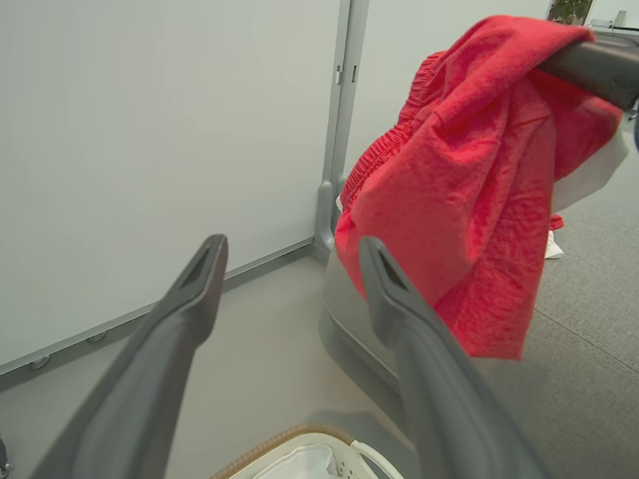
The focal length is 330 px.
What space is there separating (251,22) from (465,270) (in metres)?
0.531

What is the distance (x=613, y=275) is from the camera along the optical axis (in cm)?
39.6

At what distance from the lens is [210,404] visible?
570 mm

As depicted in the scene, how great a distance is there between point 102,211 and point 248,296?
398 mm

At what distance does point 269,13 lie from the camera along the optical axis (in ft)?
1.742

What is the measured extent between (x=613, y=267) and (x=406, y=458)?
0.402 meters

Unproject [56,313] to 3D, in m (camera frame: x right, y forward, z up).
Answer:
(-0.448, 0.511, -0.128)

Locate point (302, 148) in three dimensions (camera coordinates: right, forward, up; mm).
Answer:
(-36, 729, 205)

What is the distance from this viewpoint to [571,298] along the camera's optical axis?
0.381 meters

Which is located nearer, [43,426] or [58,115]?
[58,115]

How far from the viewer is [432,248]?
0.197 m

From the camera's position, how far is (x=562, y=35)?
0.150 metres

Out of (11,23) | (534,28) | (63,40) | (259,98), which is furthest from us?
(259,98)

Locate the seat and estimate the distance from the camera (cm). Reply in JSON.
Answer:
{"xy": [627, 318], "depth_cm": 35.7}

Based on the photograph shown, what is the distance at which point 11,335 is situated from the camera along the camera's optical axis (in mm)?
475

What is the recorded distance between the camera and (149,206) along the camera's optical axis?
21.34 inches

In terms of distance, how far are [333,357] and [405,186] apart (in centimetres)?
56.6

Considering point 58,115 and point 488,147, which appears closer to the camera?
point 488,147

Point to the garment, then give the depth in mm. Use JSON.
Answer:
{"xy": [458, 184], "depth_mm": 178}
